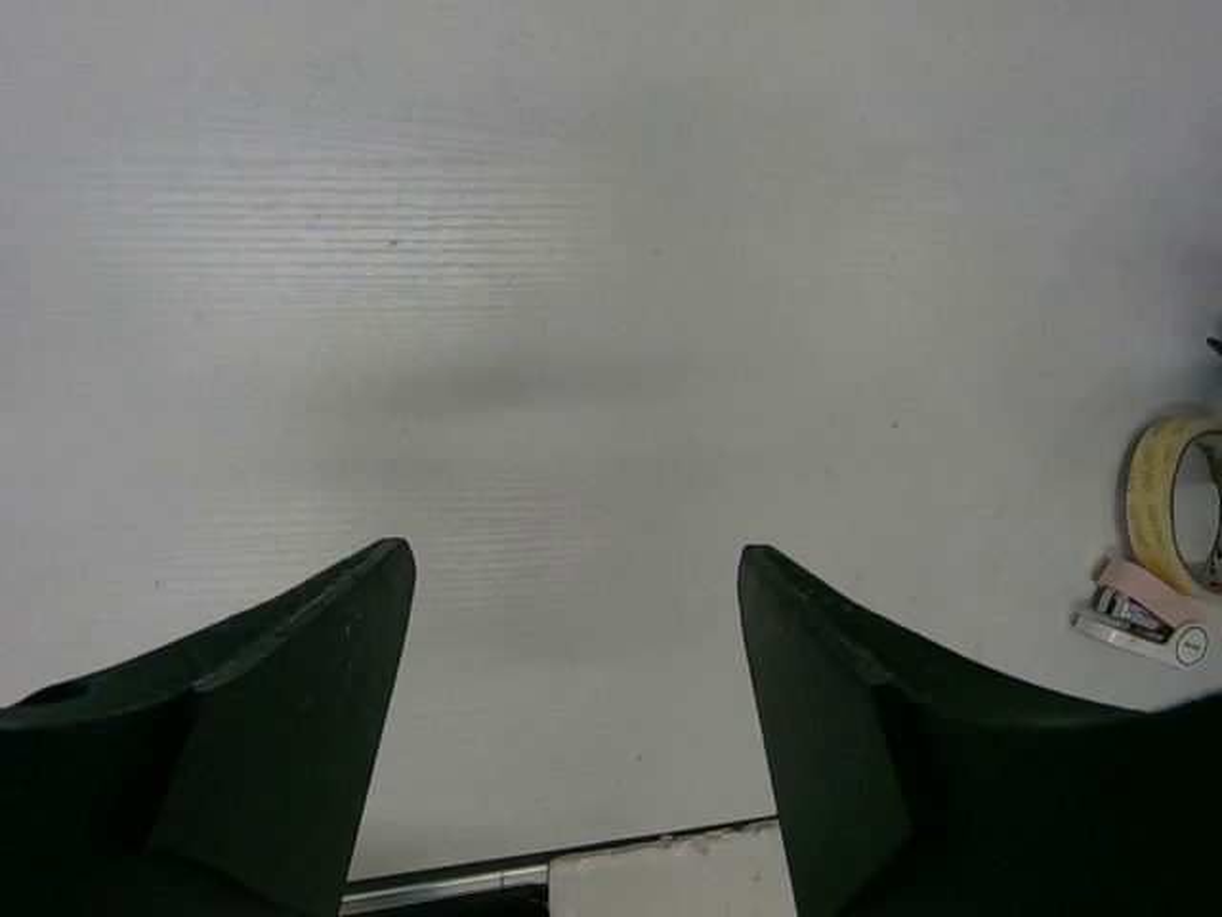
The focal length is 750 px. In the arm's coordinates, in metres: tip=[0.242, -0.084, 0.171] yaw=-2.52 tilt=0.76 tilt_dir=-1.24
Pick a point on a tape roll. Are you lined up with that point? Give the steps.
Tape roll: pixel (1165, 444)
Where the gripper would land, going straight down: (486, 452)
Gap right in the picture ≈ 0.327 m
Gap up in the picture ≈ -0.003 m
Picture right, in the arm's axes = (cos(yaw), sin(yaw)) = (cos(-2.52), sin(-2.52)) = (-0.813, -0.582)
Picture up, in the arm's axes = (-sin(yaw), cos(yaw)) = (0.582, -0.813)
Move = gap right * picture right + gap up * picture up = 0.327 * (-0.813, -0.582) + (-0.003) * (0.582, -0.813) = (-0.268, -0.188) m
Target = tip + move = (0.242, -0.084) + (-0.268, -0.188) = (-0.026, -0.272) m
Distance to move = sqrt((-0.268)^2 + (-0.188)^2) = 0.327 m
Lined up (within 0.02 m)? 0.327 >= 0.02, so no
